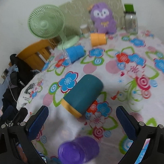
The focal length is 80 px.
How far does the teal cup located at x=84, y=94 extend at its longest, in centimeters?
10.9 centimeters
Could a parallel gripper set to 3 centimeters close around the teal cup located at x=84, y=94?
no
